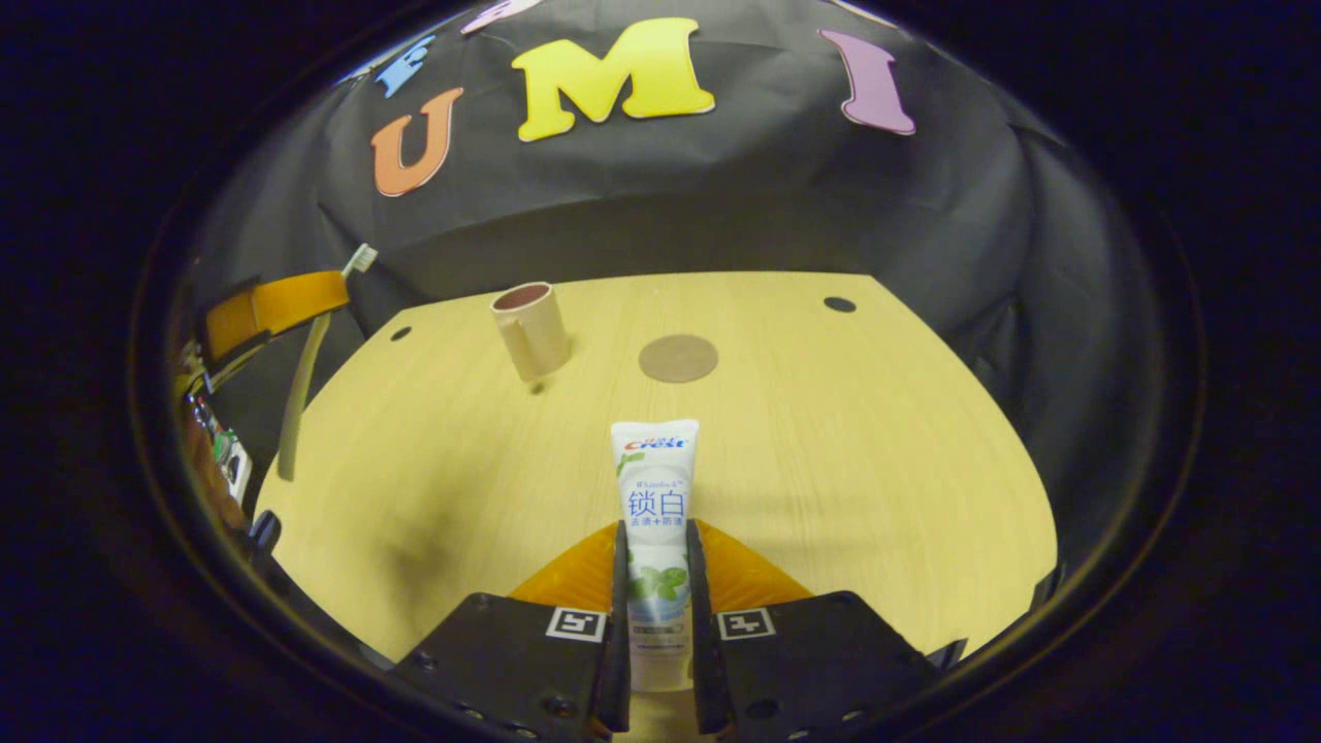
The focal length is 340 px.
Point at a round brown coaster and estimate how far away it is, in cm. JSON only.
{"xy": [676, 359], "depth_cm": 40.9}
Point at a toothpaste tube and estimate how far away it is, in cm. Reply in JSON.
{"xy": [653, 445], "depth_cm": 16.4}
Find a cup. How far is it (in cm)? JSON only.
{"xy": [524, 308], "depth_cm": 34.1}
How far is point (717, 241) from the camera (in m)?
0.559
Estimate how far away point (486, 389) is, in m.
0.400
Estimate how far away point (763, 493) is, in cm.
25.9
